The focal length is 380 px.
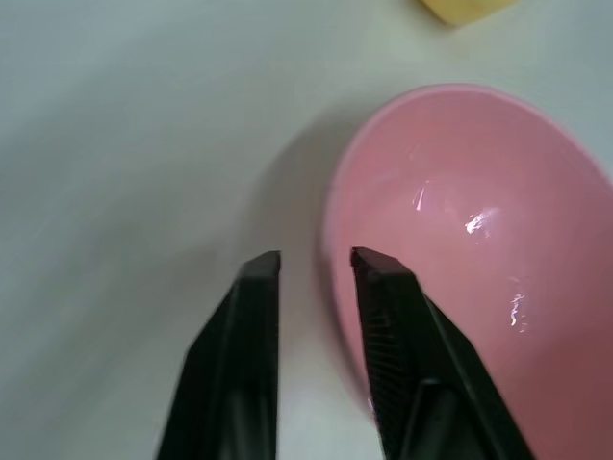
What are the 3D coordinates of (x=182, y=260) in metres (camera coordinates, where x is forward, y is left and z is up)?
(0.129, 0.042, -0.010)

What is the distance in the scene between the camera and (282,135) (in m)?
0.151

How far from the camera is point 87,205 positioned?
4.87 inches

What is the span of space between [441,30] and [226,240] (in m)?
0.158

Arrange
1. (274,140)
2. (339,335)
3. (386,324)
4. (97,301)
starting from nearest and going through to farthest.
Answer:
(386,324) < (339,335) < (97,301) < (274,140)

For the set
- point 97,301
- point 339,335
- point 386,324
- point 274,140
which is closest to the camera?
point 386,324

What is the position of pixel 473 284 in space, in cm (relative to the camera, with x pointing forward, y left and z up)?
(16.4, -7.2, -2.3)

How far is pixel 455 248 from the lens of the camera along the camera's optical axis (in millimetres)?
161

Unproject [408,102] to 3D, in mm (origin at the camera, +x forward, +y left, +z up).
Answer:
(119, -32, 40)

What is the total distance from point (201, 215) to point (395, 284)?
8.3 cm

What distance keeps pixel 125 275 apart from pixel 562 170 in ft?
0.544

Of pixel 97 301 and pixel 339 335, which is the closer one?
pixel 339 335

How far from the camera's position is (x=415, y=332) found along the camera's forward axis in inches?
2.58

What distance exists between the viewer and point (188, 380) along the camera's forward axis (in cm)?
6.1

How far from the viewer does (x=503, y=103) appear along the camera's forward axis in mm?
130

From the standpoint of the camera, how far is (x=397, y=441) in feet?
0.218

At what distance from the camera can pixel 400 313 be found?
0.069 metres

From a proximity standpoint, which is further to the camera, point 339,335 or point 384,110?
point 384,110

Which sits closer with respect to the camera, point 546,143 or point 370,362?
point 370,362

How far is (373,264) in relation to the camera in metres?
0.084

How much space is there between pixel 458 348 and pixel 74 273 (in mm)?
113

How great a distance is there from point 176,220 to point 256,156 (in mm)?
39

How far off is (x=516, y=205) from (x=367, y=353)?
0.376 ft
